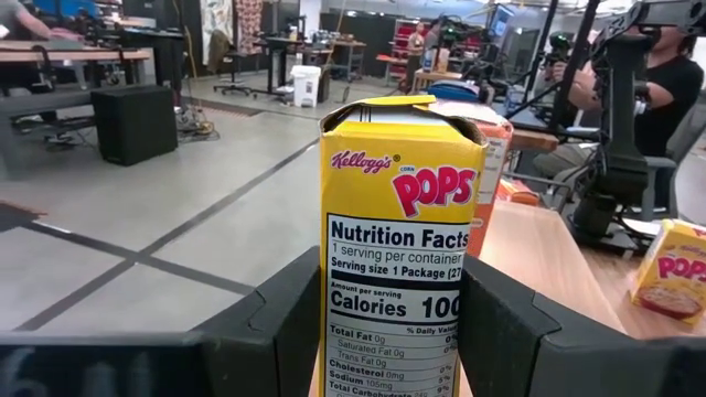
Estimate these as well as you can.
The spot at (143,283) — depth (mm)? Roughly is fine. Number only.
1680
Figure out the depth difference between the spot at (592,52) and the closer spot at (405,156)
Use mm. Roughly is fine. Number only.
624
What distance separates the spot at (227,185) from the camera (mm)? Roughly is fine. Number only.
2795
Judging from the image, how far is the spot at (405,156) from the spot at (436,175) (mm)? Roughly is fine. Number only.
8
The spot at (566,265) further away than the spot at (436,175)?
yes
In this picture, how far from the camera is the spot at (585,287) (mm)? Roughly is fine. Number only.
270
